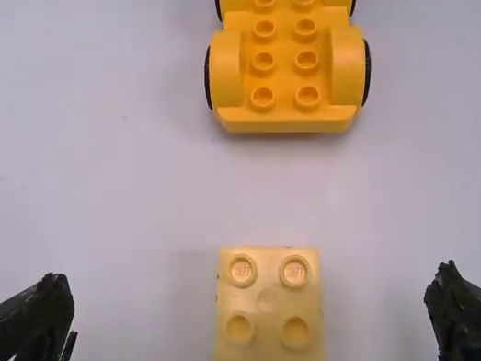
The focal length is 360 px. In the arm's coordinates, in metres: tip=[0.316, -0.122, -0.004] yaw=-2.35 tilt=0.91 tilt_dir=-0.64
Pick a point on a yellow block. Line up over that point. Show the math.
Yellow block: pixel (269, 286)
Spot straight below the gripper: (252, 298)
Offset right in the picture ≈ 0.005 m
Offset up in the picture ≈ 0.004 m
Picture right, in the arm's axes = (cos(yaw), sin(yaw)) = (cos(-2.35), sin(-2.35)) = (-0.703, -0.711)
Picture up, in the arm's axes = (-sin(yaw), cos(yaw)) = (0.711, -0.703)
Move = offset right × picture right + offset up × picture up = 0.005 × (-0.703, -0.711) + 0.004 × (0.711, -0.703) = (-0.001, -0.006) m
Target = tip + move = (0.316, -0.122) + (-0.001, -0.006) = (0.315, -0.128) m
Length of the move = √((-0.001)² + (-0.006)²) = 0.006 m
Already lined up (within 0.02 m)? 0.006 < 0.02, so yes
